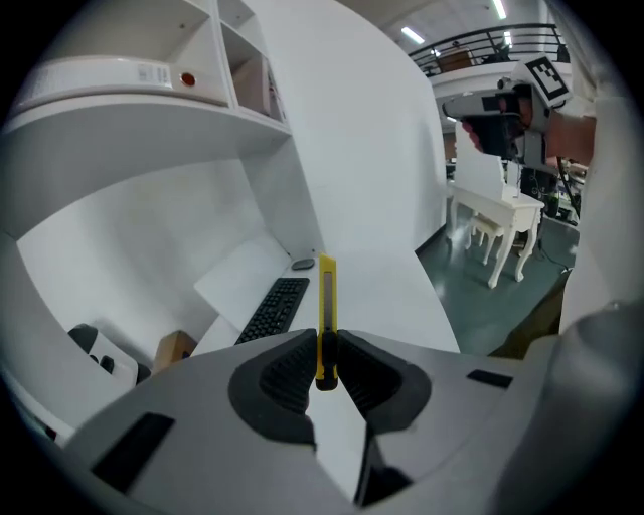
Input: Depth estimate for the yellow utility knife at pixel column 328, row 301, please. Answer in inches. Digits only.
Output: 4.4
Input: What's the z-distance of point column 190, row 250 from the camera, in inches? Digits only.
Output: 22.0
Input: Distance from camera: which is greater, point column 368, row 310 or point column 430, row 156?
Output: point column 430, row 156
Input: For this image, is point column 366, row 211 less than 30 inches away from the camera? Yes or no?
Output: No.
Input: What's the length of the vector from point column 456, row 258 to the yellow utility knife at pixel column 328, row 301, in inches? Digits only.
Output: 81.9
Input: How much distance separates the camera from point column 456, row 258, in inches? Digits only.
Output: 58.1
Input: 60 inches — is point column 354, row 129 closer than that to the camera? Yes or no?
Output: Yes.
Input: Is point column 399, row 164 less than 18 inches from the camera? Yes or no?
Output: No.
